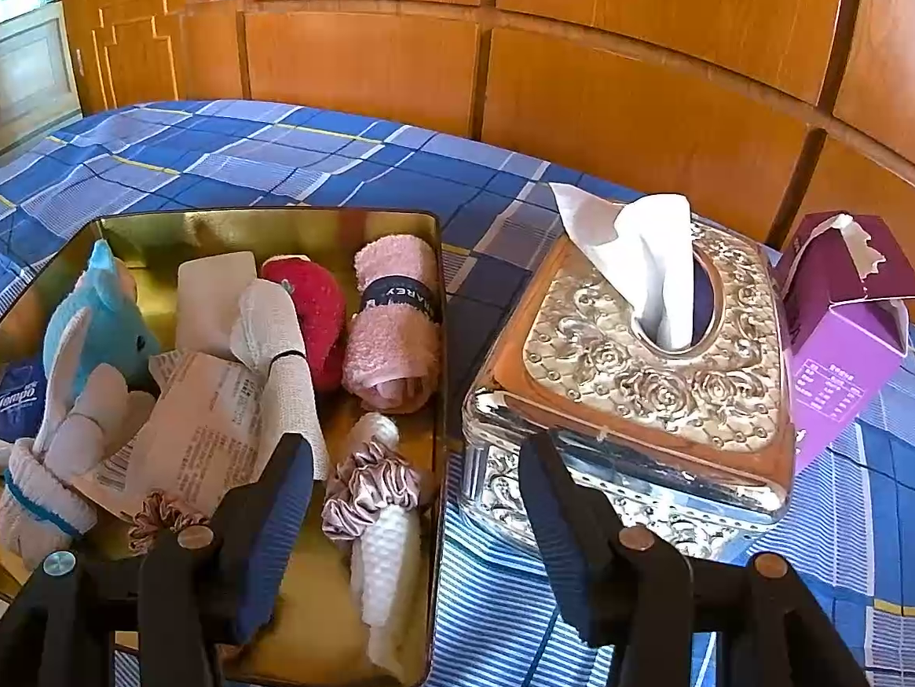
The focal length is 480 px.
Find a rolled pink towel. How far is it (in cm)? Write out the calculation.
Position in the image: (398, 320)
Edges: (351, 320), (442, 328)
Apparent span = √((442 − 351)² + (328 − 320)²) = 91 px
Actual span ≈ 5.0 cm
Distance from the camera = focal length × actual span ÷ apparent span = 480 × 5.0 ÷ 91 = 26.4 cm
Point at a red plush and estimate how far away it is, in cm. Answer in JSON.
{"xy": [312, 308], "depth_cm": 26.0}
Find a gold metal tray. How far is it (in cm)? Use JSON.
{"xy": [437, 316], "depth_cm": 27.1}
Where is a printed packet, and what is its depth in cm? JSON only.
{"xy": [206, 434], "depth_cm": 20.0}
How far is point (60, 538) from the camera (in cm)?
15.4
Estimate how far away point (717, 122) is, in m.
0.405
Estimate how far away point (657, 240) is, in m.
0.152
